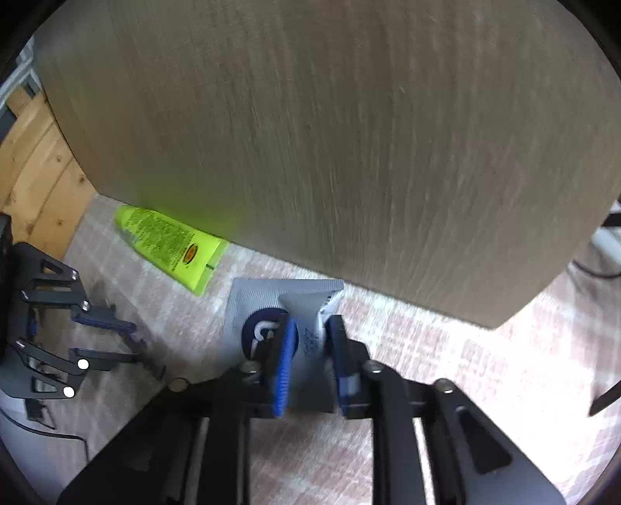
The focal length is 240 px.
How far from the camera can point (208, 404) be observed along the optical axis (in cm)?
6.1

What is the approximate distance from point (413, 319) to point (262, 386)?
0.10 metres

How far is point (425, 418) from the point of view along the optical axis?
0.201 feet

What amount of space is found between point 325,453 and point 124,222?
0.28m

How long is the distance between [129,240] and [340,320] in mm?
230

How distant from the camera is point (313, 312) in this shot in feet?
0.40

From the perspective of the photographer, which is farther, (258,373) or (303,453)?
(303,453)

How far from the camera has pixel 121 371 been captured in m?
0.16

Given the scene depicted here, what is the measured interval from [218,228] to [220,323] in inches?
2.70

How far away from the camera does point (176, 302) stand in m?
0.17

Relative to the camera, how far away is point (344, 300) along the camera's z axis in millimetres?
142

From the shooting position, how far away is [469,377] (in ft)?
0.34

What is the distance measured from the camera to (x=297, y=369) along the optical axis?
0.12 meters

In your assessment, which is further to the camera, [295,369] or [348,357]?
[295,369]

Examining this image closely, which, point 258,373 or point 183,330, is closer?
point 258,373

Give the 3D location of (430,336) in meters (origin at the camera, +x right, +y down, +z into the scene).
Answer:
(0.070, 0.046, 0.121)

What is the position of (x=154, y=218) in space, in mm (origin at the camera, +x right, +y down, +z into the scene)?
(-153, -39, 199)

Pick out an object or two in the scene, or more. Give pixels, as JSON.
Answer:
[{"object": "container", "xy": [330, 136]}]
